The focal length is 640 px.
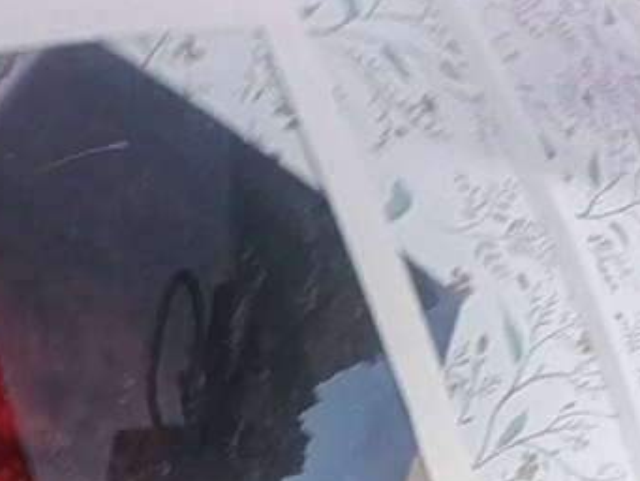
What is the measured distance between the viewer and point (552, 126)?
38.2cm

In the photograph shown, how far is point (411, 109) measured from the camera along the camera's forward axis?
31.0 cm

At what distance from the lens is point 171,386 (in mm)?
204

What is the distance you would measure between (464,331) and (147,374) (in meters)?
0.15

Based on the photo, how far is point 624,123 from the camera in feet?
1.47

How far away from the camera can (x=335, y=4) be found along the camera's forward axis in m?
0.30

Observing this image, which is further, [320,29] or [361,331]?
[320,29]

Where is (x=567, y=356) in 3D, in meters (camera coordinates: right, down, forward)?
(0.136, 0.061, 0.329)

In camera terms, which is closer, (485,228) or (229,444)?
(229,444)

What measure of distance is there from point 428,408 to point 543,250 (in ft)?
0.42

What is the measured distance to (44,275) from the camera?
0.19 meters

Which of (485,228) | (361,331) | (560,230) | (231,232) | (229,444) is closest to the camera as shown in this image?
(229,444)

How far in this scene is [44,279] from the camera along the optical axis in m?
0.19

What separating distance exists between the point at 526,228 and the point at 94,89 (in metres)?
0.23

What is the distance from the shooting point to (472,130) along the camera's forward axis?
0.33 m

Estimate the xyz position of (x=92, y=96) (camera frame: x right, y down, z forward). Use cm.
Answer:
(-8.1, -5.3, 21.8)

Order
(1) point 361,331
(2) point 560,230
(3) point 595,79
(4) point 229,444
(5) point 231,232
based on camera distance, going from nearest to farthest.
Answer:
(4) point 229,444, (5) point 231,232, (1) point 361,331, (2) point 560,230, (3) point 595,79

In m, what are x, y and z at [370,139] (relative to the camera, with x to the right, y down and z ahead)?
(0.023, -0.046, 0.288)

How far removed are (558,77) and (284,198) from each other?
252mm

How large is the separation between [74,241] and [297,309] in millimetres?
87

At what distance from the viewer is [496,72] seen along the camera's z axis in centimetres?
36.3

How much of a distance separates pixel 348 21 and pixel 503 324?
0.547ft

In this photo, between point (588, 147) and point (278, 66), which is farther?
point (588, 147)
